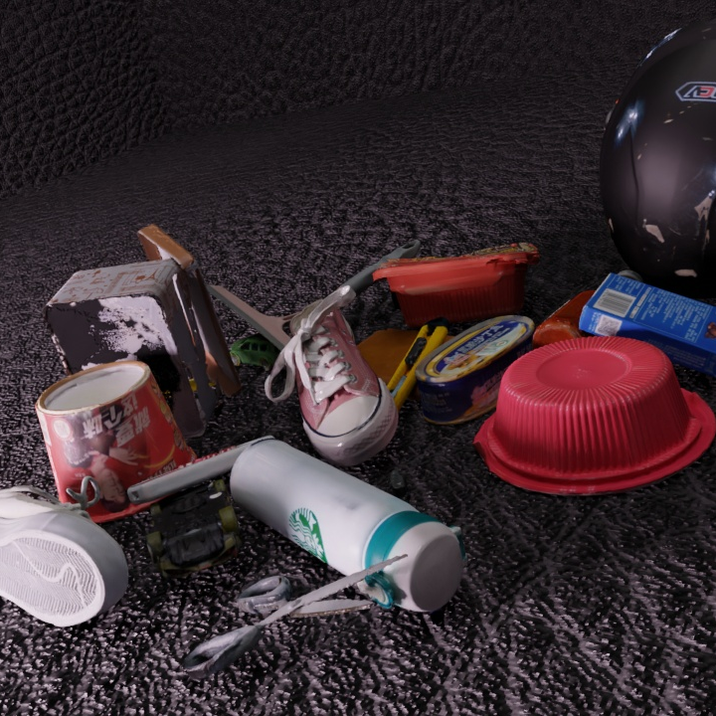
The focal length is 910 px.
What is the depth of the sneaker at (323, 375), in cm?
86.9
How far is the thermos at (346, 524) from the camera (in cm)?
66.7
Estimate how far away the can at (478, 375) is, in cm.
87.5
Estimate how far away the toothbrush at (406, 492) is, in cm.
67.5
